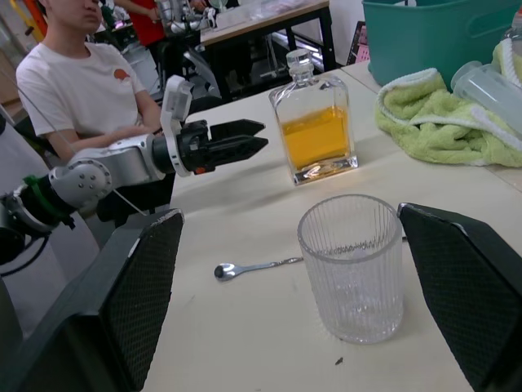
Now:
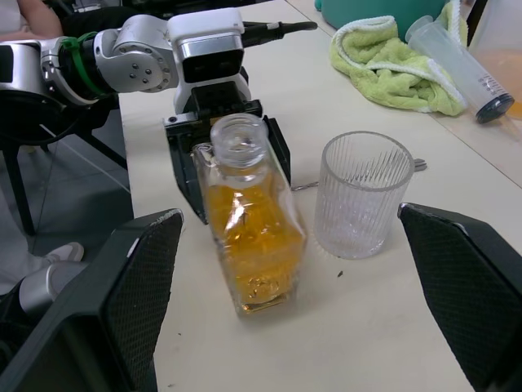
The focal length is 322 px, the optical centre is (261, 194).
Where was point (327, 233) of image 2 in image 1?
[324, 310]
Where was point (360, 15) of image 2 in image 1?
[403, 72]
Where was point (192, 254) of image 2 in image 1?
[192, 323]
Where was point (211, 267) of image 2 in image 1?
[206, 339]
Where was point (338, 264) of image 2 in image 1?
[339, 348]
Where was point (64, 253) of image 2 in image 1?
hidden
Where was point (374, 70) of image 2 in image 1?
[417, 125]
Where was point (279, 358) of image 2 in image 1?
out of view
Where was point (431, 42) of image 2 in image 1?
[479, 88]
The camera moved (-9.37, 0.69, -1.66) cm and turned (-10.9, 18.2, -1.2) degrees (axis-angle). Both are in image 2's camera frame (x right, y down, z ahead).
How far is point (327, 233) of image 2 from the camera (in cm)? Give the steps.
In image 1: (324, 310)
Lens distortion: small
With the camera's turn undone = (324, 310) rotated by (10.9, -18.2, 1.2) degrees = (218, 243)
Shift in x = 218 - 327 = -109 px
Pixels from centre = 218 - 261 = -43 px
Depth = (focal length * move right - pixels from centre * move ahead) / shift = (322 * (-9.37) - (-43) * (-1.66)) / (-109) = (-3017.14 - 71.38) / (-109) = -3088.52 / (-109) = 28.3 cm
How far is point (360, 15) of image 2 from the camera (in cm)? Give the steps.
In image 1: (403, 72)
Lens distortion: small
With the camera's turn undone = (403, 72) rotated by (10.9, -18.2, 1.2) degrees = (303, 12)
Shift in x = 303 - 360 = -57 px
Pixels from centre = 303 - 261 = 42 px
Depth = (focal length * move right - pixels from centre * move ahead) / shift = (322 * (-9.37) - 42 * (-1.66)) / (-57) = (-3017.14 - (-69.72)) / (-57) = -2947.42 / (-57) = 51.7 cm
